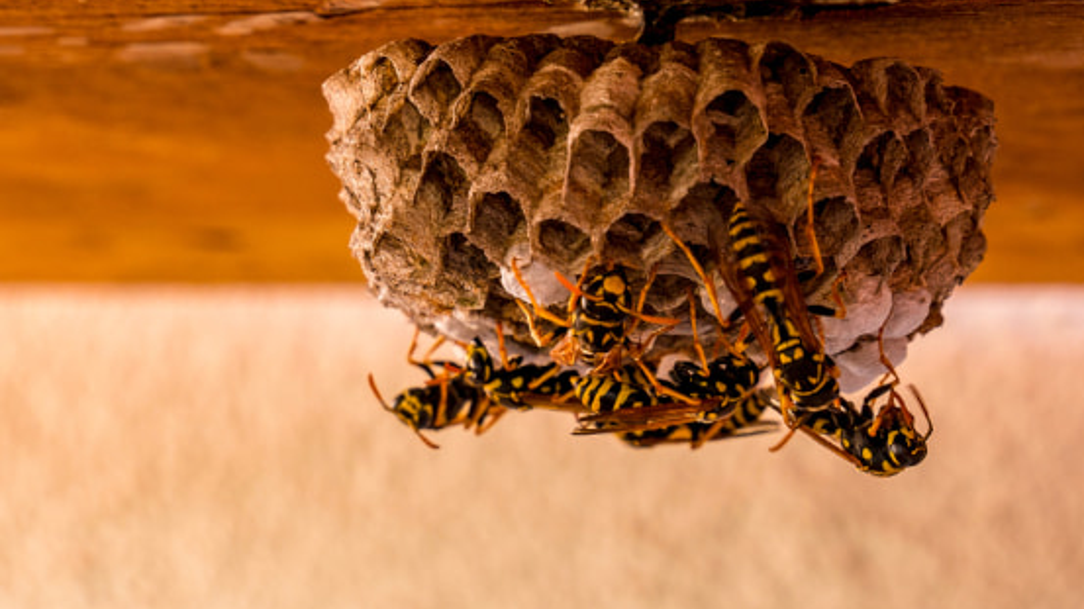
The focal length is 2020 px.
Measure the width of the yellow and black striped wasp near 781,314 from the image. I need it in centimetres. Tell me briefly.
Close to 0.4 cm.
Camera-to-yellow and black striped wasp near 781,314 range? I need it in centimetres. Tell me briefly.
Looks like 12.8 cm.
